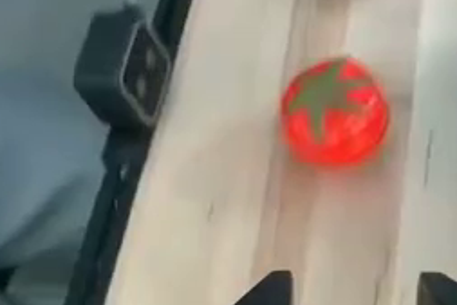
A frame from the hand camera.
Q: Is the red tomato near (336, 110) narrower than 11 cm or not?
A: yes
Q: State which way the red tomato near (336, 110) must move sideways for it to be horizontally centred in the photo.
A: left
